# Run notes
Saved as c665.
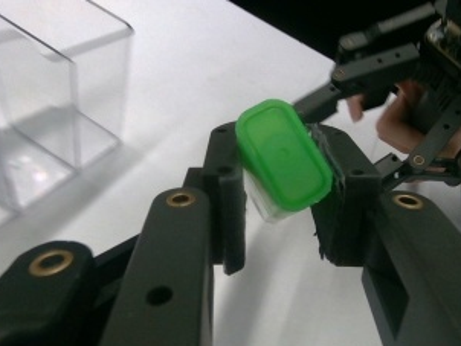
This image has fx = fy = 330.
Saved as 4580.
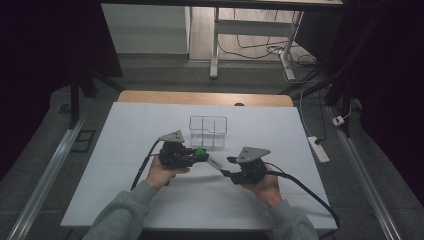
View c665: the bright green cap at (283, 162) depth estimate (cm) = 8.4
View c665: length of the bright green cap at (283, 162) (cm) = 2.9
